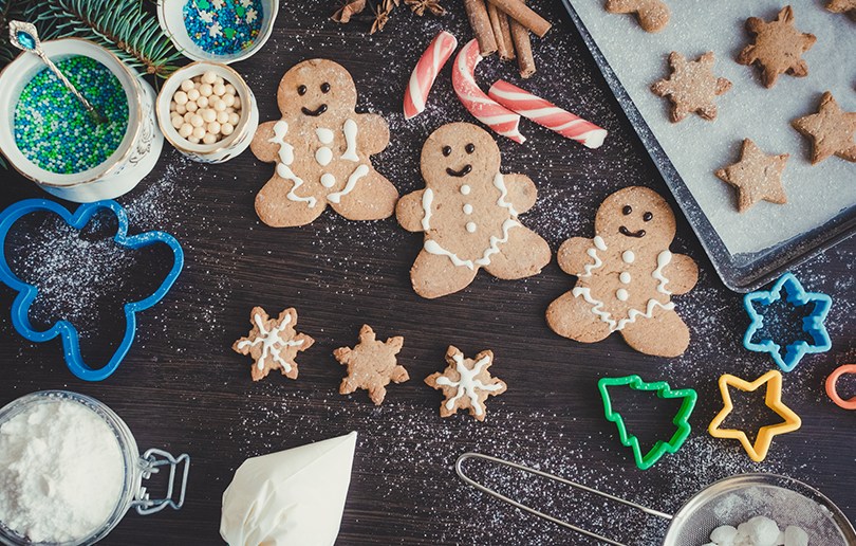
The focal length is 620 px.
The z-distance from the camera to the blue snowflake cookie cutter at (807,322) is 0.360 metres.
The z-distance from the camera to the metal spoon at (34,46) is 0.299 metres.
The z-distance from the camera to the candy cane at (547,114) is 0.354 metres.
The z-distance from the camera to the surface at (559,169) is 0.367 metres.
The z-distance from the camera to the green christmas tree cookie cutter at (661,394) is 0.358 metres.
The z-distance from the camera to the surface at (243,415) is 0.366 metres.
